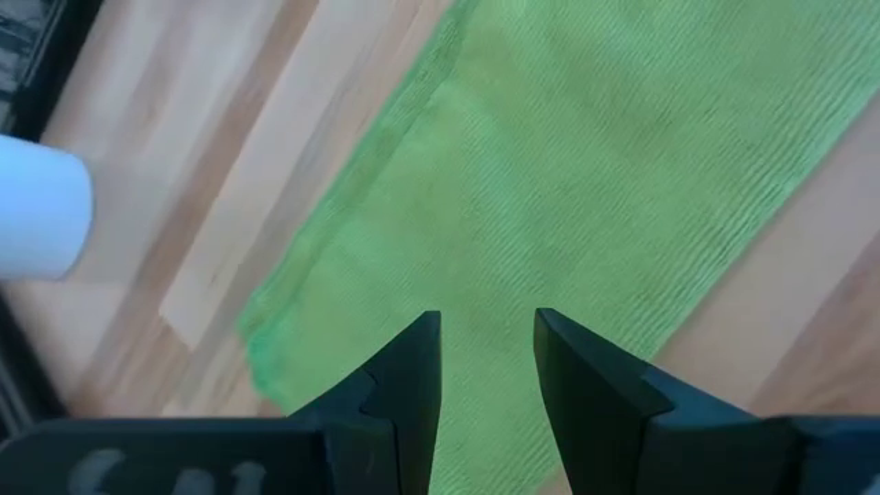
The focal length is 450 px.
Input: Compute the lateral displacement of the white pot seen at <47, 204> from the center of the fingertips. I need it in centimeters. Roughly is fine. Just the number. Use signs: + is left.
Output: +28
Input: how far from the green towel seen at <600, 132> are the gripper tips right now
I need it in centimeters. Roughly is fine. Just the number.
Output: 10
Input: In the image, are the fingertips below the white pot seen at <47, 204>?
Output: yes
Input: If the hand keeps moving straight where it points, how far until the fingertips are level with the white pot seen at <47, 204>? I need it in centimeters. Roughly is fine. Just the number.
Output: 19
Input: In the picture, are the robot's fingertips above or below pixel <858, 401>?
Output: above
